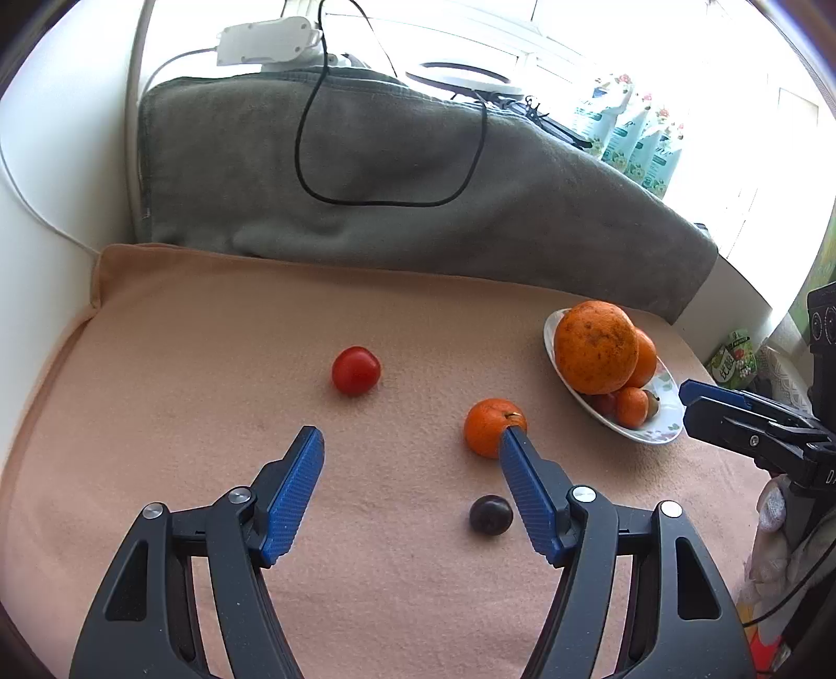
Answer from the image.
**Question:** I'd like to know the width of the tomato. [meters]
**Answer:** 0.034

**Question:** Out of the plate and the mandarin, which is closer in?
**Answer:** mandarin

